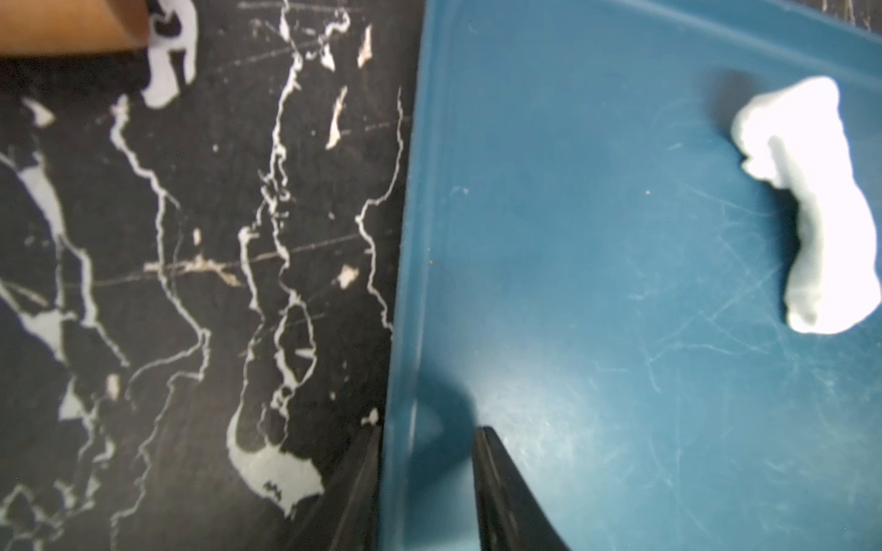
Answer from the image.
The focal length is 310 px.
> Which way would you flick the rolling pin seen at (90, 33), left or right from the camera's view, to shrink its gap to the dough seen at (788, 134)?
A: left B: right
B
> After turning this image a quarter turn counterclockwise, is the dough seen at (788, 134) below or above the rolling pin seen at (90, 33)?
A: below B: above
B
